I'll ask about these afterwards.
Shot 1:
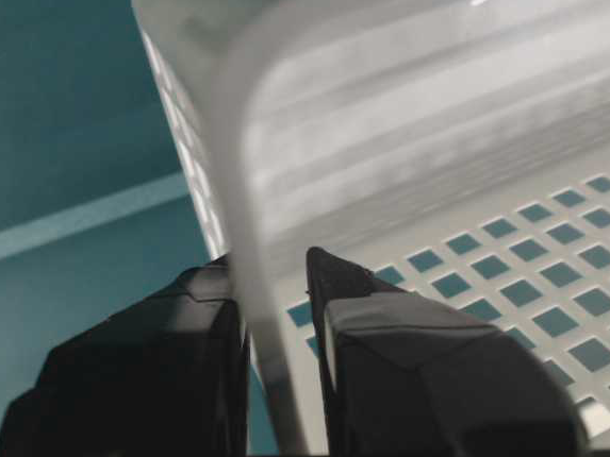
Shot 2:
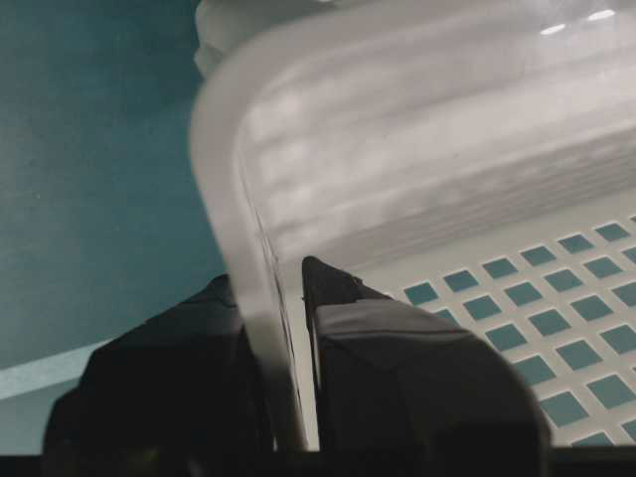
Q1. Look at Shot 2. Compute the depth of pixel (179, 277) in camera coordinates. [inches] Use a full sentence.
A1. From the lens, pixel (179, 277) is about 9.0 inches away.

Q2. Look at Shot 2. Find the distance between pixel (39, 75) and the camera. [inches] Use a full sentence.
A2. Pixel (39, 75) has a depth from the camera of 7.4 inches.

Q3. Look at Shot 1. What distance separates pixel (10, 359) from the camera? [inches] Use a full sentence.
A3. Relative to the camera, pixel (10, 359) sits at a depth of 13.5 inches.

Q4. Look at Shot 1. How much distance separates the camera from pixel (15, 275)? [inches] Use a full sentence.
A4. The camera sees pixel (15, 275) at a depth of 12.9 inches.

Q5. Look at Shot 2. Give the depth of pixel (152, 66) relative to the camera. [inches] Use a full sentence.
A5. The depth of pixel (152, 66) is 7.7 inches.

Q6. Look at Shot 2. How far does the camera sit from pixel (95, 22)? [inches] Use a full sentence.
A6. By my estimate, pixel (95, 22) is 7.3 inches from the camera.

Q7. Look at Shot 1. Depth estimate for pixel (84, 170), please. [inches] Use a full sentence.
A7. From where the picture was taken, pixel (84, 170) is about 12.7 inches away.

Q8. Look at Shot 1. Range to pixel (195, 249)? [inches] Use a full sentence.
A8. Pixel (195, 249) lies at roughly 14.3 inches from the camera.

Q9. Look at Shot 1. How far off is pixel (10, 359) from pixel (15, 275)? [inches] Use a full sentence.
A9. Pixel (10, 359) lies at a distance from pixel (15, 275) of about 1.9 inches.

